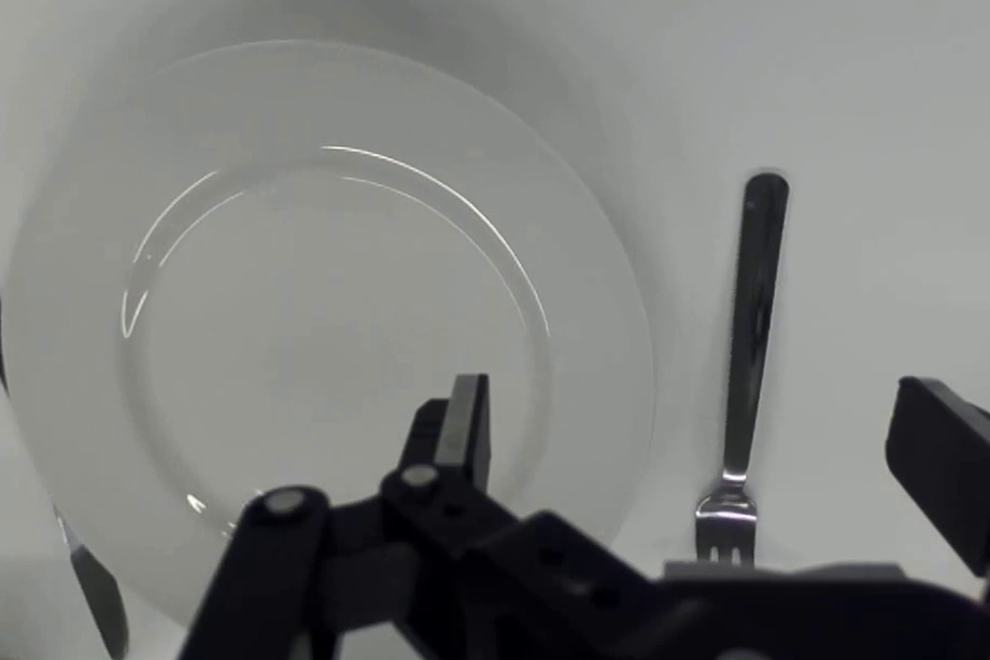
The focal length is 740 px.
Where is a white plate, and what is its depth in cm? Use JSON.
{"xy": [315, 239], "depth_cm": 29.0}
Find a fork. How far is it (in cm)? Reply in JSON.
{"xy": [726, 511], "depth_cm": 30.5}
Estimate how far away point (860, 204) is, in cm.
27.3
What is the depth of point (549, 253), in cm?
27.1
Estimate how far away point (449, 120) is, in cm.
26.0
